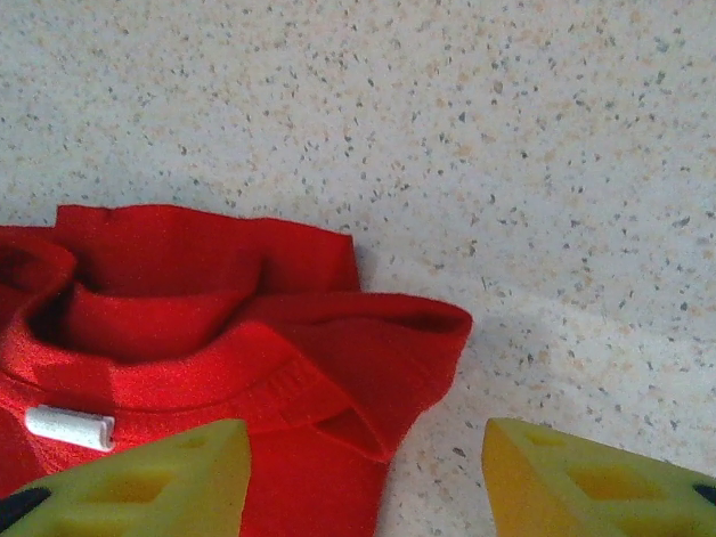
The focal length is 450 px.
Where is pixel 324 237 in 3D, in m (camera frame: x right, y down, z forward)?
(-0.012, -0.011, 0.162)

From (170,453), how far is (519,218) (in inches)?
5.31

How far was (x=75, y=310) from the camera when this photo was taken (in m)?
0.15

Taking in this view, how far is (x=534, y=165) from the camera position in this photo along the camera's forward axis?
0.16 metres

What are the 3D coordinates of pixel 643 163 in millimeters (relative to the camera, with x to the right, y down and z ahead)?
(98, -36, 152)

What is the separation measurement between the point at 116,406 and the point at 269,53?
16.4cm

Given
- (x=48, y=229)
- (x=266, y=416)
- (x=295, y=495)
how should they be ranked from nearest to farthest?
(x=266, y=416) < (x=295, y=495) < (x=48, y=229)

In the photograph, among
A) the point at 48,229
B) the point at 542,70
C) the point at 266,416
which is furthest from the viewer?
the point at 48,229

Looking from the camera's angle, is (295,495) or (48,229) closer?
(295,495)

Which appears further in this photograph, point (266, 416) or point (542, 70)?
point (542, 70)

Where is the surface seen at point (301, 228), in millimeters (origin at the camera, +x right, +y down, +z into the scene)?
(-21, -15, 167)

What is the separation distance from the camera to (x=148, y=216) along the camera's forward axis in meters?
0.19

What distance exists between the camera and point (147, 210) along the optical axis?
0.19m

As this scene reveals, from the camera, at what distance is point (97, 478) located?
0.221ft

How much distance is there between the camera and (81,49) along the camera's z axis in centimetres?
24.8

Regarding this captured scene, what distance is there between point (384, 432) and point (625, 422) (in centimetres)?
8.3

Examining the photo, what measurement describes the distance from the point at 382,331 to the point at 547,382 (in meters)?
0.07

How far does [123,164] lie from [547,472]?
231 millimetres

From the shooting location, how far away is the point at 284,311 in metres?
0.13

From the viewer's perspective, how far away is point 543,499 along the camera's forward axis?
0.211 ft

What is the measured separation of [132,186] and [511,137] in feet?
0.58

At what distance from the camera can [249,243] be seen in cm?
17.6

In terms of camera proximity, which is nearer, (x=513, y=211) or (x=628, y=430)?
(x=628, y=430)
